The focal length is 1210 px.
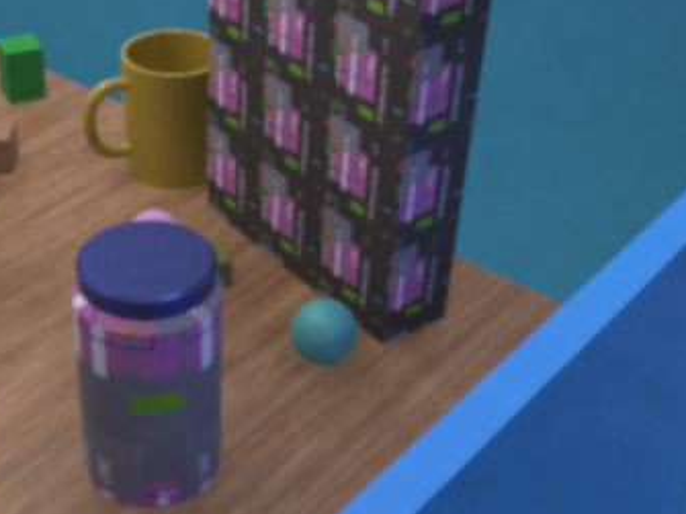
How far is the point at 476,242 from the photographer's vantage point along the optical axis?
2350 millimetres

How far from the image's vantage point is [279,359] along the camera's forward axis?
783 millimetres

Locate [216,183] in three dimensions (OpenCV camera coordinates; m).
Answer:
(-0.095, -0.055, 0.902)

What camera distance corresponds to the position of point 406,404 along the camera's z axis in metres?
0.757

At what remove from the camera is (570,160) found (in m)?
2.632

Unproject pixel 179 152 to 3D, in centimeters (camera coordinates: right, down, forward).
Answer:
(-12.6, -8.1, 92.4)

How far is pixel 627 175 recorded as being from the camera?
102.25 inches

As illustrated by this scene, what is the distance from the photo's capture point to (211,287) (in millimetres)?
610

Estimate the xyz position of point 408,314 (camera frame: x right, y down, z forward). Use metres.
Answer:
(0.043, 0.038, 0.802)

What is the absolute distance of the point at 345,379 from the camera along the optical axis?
2.531 feet

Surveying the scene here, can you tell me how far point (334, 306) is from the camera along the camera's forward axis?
764mm

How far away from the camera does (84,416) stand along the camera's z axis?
2.124ft
